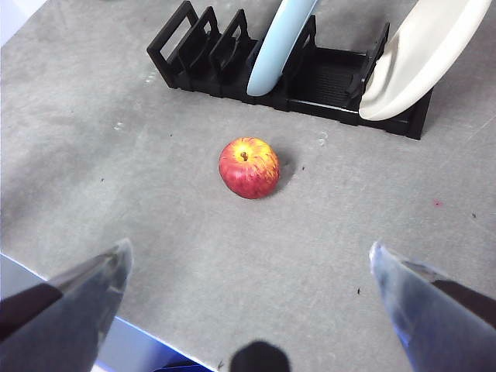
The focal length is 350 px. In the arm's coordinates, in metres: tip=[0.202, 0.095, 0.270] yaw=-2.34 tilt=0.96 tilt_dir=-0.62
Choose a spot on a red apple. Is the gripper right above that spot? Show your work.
Red apple: pixel (249, 167)
Spot straight below the gripper: (303, 351)
Error right in the picture ≈ -0.044 m
Error up in the picture ≈ 0.184 m
Picture right, in the arm's axes = (cos(yaw), sin(yaw)) = (cos(-2.34), sin(-2.34)) = (-0.696, -0.718)
Picture up, in the arm's axes = (-sin(yaw), cos(yaw)) = (0.718, -0.696)
Move = error right * picture right + error up * picture up = -0.044 * (-0.696, -0.718) + 0.184 * (0.718, -0.696) = (0.163, -0.096) m
Target = tip + move = (0.202, 0.095) + (0.163, -0.096) = (0.365, -0.001) m
Distance to move = sqrt(0.163^2 + (-0.096)^2) = 0.189 m
Lined up (within 0.02 m)? 0.189 >= 0.02, so no
